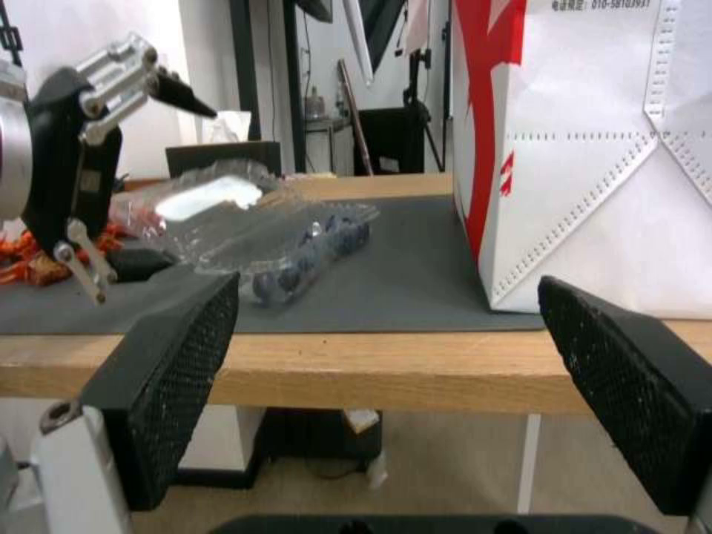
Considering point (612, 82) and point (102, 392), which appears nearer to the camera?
point (102, 392)

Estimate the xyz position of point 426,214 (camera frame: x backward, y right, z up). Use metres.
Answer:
(-0.524, 0.101, 0.062)

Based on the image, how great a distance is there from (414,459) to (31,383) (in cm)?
112.9

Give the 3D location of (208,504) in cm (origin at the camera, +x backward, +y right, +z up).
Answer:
(-111.7, -45.9, -54.2)

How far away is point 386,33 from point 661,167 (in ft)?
4.052

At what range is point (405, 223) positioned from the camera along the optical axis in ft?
1.594

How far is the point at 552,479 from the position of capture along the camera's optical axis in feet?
3.642

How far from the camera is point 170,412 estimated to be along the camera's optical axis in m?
0.078

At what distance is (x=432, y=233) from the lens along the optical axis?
44.0cm

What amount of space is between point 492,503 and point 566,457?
0.308 meters

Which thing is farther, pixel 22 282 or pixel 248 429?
pixel 248 429

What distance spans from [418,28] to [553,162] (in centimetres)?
15.8

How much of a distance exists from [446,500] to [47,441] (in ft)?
3.885

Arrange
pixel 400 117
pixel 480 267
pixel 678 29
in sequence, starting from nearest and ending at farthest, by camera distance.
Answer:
pixel 678 29 < pixel 480 267 < pixel 400 117

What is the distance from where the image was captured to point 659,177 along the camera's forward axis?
9.00 inches

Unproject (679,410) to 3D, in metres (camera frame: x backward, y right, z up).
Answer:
(-0.068, 0.061, -0.020)

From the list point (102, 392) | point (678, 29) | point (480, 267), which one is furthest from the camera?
point (480, 267)

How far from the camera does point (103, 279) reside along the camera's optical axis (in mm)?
260

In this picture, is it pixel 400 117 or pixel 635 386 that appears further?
pixel 400 117

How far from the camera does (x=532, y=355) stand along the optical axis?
0.220m

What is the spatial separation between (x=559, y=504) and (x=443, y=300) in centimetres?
103.7

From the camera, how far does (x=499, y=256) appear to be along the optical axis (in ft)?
0.826

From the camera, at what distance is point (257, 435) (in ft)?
4.041
